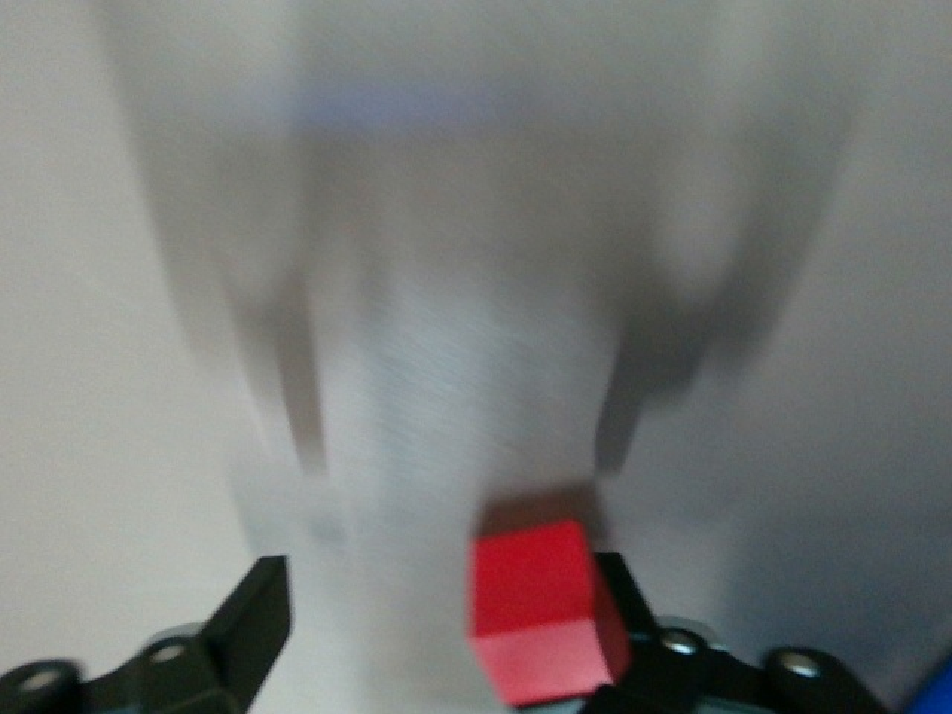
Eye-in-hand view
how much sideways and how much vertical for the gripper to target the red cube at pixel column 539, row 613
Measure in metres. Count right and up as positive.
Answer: [+0.027, -0.011]
